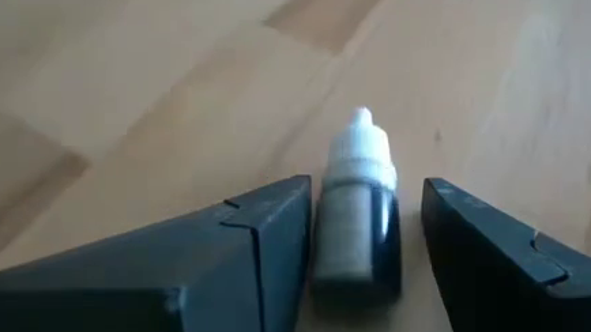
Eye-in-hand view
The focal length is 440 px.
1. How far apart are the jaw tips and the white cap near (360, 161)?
about 0.9 cm
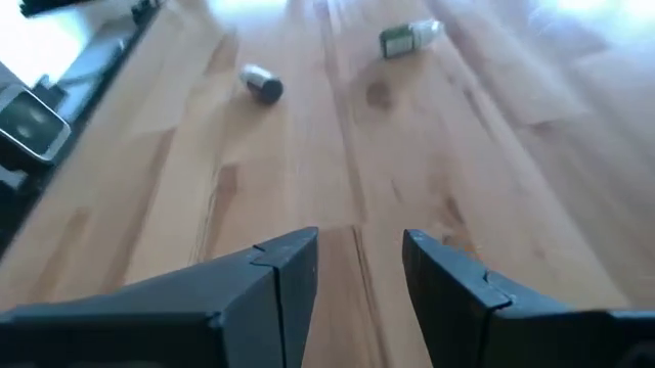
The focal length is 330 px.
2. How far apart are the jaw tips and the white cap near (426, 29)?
about 20.9 cm
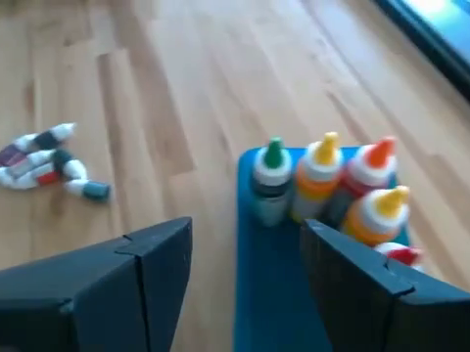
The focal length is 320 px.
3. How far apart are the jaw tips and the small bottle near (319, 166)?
about 14.2 cm
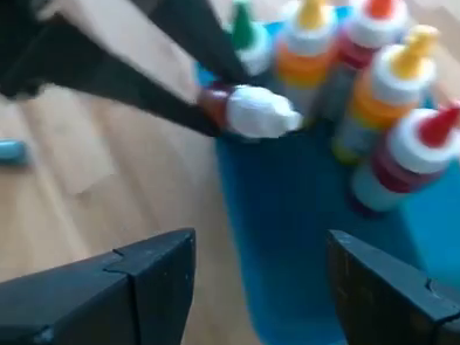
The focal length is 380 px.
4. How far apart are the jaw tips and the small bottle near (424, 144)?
about 10.9 cm
